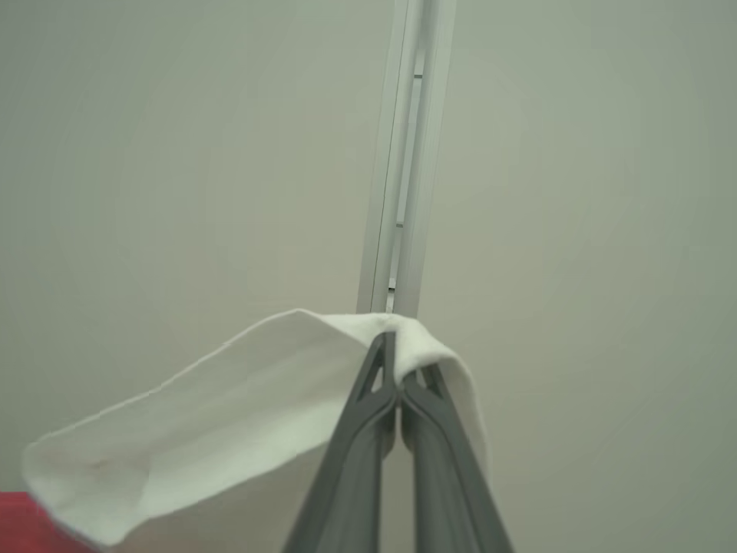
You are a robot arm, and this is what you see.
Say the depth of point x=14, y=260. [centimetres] The camera is 52.3 cm from point x=14, y=260.
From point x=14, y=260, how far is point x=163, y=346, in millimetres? They're about 239 mm apart.
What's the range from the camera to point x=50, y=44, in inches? 20.1 in, roughly.
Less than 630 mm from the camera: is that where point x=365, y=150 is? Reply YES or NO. YES
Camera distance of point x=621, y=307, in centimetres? 39.2 cm.
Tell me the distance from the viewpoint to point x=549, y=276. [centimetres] Roughly 40.7 cm from the viewpoint.
